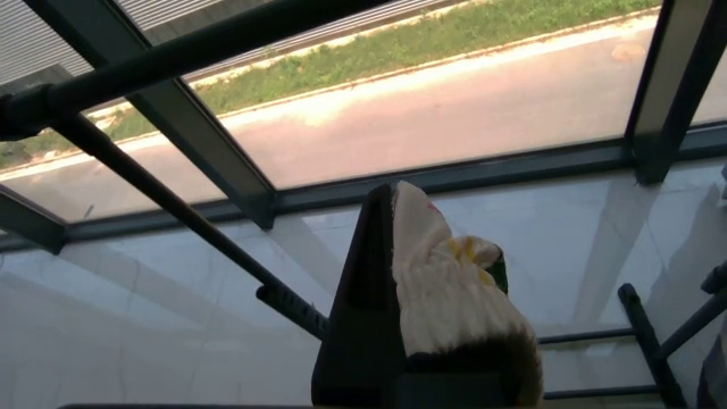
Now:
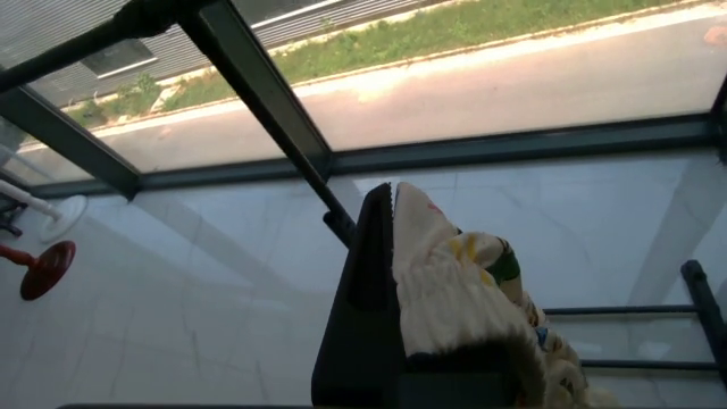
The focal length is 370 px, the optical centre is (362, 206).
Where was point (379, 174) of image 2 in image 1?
[329, 210]
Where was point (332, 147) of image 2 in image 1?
[275, 185]
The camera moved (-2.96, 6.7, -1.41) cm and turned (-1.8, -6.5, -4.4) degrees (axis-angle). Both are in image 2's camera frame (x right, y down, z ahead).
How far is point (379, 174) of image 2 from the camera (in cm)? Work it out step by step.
Same point in image 1: (329, 210)
Lens distortion: small
Without the rotation = (329, 210) rotated by (1.8, 6.5, 4.4) degrees = (371, 197)
Shift in y = 197 - 174 = 23 px
Pixels from centre = 197 - 206 = -9 px
Depth = (focal length * move down - pixels from centre * move ahead) / shift = (370 * 6.7 - (-9) * (-1.41)) / 23 = (2479 - 12.69) / 23 = 2466.31 / 23 = 107.2 cm
